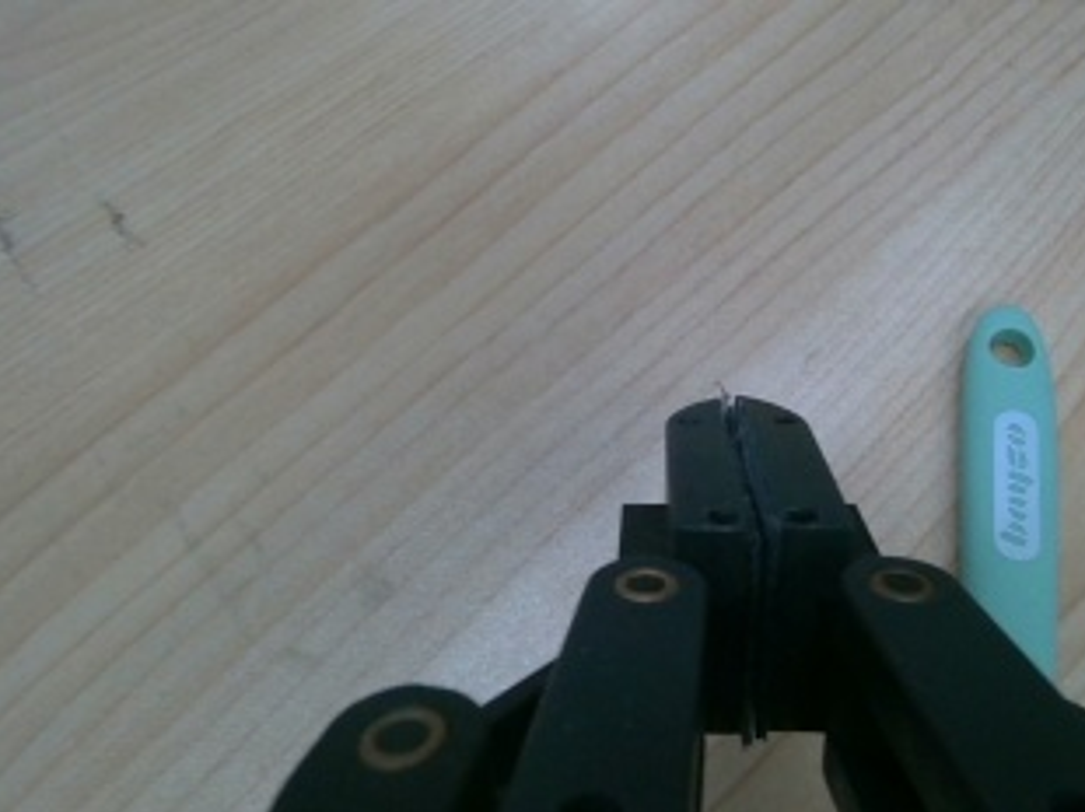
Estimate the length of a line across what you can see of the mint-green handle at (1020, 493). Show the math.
Physical span ~ 1.5 cm
Edge pixels: (964, 493), (1058, 493)
Apparent span = 1058 - 964 = 94 px
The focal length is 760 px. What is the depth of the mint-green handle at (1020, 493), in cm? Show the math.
Distance from the camera = focal length * physical span / apparent span = 760 * 1.5 / 94 = 12.1 cm
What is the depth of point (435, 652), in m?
0.127
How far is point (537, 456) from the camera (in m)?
0.138
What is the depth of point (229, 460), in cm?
14.2
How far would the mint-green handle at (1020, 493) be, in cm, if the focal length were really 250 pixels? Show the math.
Distance from the camera = focal length * physical span / apparent span = 250 * 1.5 / 94 = 4.0 cm
